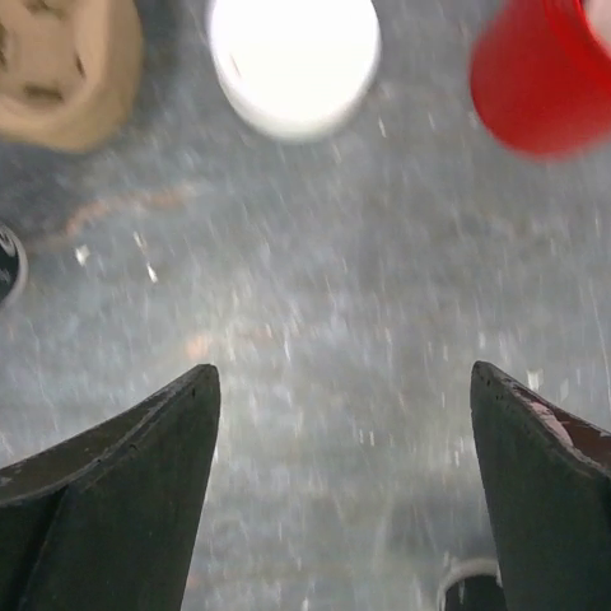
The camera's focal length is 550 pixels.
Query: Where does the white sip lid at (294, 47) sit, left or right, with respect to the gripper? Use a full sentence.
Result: Horizontally, the white sip lid at (294, 47) is offset from the gripper to the left.
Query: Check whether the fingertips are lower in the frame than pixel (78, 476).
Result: No.
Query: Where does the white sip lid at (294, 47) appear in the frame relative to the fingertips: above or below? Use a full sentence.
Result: In the frame, the white sip lid at (294, 47) is above the fingertips.
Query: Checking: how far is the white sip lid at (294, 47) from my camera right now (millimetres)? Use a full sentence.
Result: The z-distance from the camera to the white sip lid at (294, 47) is 303 mm.
